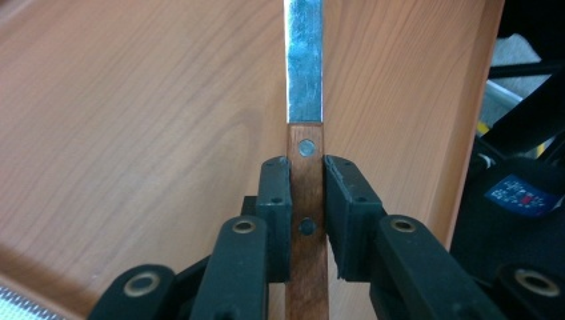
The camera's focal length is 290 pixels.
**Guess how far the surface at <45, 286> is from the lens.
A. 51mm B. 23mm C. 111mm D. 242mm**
C

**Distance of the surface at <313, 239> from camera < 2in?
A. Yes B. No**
B

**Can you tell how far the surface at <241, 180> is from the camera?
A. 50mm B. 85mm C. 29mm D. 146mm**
D

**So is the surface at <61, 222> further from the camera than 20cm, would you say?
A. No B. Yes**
A

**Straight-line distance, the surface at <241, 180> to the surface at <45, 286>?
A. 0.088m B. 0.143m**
A

